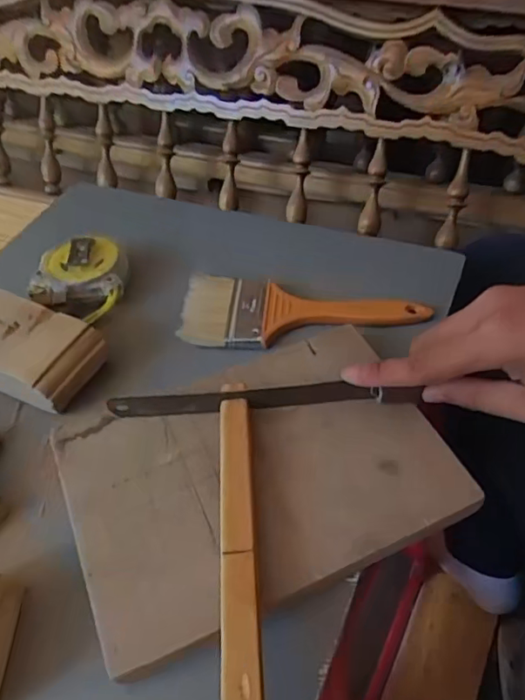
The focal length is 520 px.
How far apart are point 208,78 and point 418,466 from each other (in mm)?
681

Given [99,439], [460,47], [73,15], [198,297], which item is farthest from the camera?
[73,15]

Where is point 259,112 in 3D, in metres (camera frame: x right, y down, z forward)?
(0.004, -0.309, 0.781)

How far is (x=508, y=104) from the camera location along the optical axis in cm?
65.9

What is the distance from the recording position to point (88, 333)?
1.248ft

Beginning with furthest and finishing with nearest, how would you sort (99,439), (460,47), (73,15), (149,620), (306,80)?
(73,15) > (306,80) > (460,47) > (99,439) > (149,620)

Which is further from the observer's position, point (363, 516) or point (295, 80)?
point (295, 80)

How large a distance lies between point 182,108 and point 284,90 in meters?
0.156

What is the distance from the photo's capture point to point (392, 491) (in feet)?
0.936

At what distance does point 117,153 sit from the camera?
0.960m

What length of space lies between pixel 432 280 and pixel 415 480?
0.225 meters

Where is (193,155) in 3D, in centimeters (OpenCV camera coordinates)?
(-10.4, -29.8, 92.7)

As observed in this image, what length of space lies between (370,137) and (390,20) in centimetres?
12.7

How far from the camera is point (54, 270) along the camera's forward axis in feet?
1.476

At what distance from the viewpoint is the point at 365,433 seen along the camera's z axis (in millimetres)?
312

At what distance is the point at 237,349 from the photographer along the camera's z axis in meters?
0.398

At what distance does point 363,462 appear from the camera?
0.980 ft

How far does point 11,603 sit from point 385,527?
20.5cm

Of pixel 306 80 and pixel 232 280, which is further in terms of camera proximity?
pixel 306 80

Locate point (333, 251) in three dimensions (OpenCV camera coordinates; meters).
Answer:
(0.070, -0.082, 0.499)

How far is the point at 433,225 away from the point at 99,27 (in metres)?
0.561

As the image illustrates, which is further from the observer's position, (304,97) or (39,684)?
(304,97)

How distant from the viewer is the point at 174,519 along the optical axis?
0.288 metres
